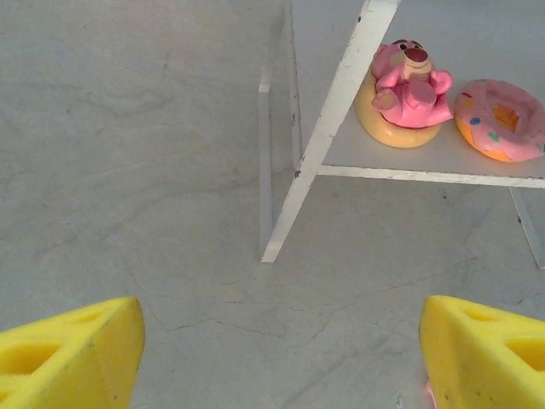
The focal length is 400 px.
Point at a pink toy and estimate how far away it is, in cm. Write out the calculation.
Location: (410, 99)
Edge pixels: (376, 84), (451, 84)
Size in the image = 451 - 376 = 75 px
Actual size: about 4.2 cm
Depth = focal length * actual size / size in the image = 400 * 4.2 / 75 = 22.4 cm
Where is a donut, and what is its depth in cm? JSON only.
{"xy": [504, 122], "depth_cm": 24.3}
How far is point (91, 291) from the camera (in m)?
0.31
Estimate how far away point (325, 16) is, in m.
0.29
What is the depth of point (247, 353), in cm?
31.0
